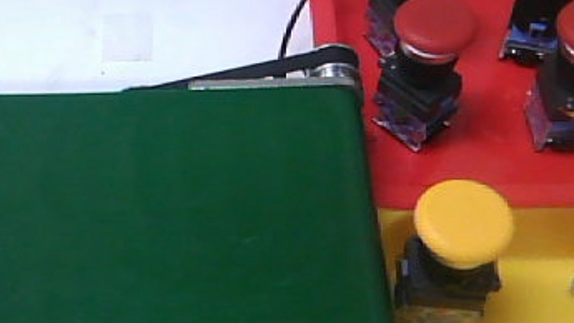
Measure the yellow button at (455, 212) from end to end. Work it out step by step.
Actual size ≈ 3.6 cm
Opposite edges: (431, 188), (498, 255)
Apparent size = √((498 - 431)² + (255 - 188)²) = 95 px
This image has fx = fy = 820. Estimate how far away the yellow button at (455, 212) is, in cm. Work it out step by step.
Depth = focal length · actual size / apparent size = 820 · 3.6 / 95 = 31.1 cm
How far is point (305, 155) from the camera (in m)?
0.346
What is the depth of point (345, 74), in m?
0.372
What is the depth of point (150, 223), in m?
0.329
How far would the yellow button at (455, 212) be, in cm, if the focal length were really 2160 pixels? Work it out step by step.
Depth = focal length · actual size / apparent size = 2160 · 3.6 / 95 = 81.9 cm
